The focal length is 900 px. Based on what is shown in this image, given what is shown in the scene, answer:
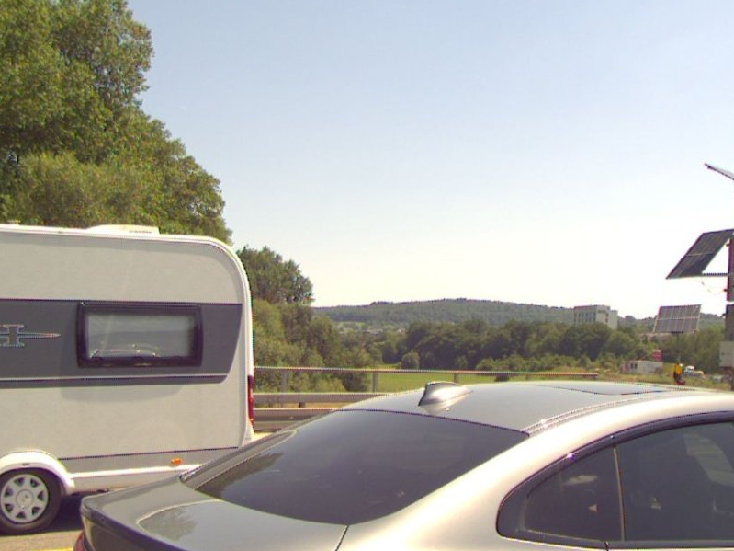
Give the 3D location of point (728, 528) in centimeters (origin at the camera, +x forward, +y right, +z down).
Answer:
(295, 117, 79)

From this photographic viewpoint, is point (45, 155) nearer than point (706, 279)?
No

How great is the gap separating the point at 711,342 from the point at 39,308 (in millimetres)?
19872

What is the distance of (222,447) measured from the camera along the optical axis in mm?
1902

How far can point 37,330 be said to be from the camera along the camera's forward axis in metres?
7.37

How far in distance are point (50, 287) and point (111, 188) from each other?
38.5m

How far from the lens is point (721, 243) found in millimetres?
24264

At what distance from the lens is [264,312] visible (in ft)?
28.6

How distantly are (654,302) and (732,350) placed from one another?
12.3 feet

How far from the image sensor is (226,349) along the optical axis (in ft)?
27.7

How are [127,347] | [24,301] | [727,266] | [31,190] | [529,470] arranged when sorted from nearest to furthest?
[529,470], [24,301], [127,347], [727,266], [31,190]

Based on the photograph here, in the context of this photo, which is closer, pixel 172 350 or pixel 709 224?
pixel 172 350

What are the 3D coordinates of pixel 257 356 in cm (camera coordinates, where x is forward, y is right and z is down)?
(859, -106, 75)

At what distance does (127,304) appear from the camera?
310 inches

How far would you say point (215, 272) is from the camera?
8380mm

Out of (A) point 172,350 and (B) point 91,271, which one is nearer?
(B) point 91,271

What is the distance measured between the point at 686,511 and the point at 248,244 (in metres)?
6.17

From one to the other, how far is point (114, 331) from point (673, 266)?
18.7m

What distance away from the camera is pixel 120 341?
7.95 m

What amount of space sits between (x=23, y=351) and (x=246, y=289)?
2.14m

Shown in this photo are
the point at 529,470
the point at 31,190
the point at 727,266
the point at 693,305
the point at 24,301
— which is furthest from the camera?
the point at 31,190

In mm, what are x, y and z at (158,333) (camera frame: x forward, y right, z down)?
(8037, -1886, 503)

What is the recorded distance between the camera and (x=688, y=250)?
24.0m
